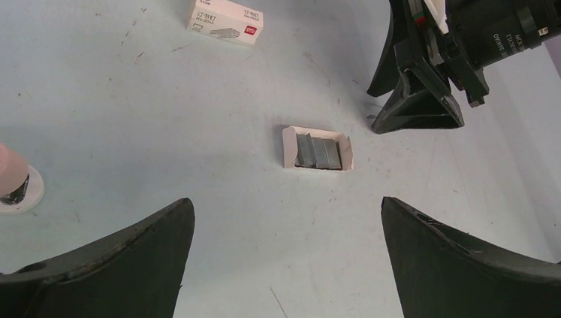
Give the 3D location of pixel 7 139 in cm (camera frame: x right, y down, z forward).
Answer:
(-15.2, -1.1, 18.3)

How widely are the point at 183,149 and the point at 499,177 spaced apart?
0.385 metres

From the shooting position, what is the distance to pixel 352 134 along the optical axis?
0.999 ft

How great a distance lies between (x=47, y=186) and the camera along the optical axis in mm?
185

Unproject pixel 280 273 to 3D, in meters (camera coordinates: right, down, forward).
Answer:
(0.000, 0.082, 0.228)

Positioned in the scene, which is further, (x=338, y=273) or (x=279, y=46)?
(x=279, y=46)

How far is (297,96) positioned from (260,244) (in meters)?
0.135

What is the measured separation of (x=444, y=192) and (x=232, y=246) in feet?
0.789

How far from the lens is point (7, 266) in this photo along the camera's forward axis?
165mm

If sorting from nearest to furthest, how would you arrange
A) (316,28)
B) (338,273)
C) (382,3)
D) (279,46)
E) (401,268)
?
1. (401,268)
2. (338,273)
3. (279,46)
4. (316,28)
5. (382,3)

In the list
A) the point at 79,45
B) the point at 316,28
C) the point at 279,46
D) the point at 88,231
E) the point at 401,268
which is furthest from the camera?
the point at 316,28

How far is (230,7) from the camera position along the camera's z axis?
0.249m

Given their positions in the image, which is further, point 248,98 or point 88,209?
point 248,98

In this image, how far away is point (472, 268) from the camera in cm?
7.4

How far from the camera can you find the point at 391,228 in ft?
0.440

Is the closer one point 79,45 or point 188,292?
point 188,292

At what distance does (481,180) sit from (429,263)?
1.119 feet

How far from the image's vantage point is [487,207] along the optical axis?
0.366 m

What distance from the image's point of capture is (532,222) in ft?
1.306

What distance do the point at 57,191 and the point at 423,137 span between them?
13.19 inches

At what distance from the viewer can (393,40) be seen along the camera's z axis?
0.853 feet

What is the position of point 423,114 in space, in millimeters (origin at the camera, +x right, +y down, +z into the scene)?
(121, -38, 271)

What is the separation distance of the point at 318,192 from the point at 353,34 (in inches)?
7.62
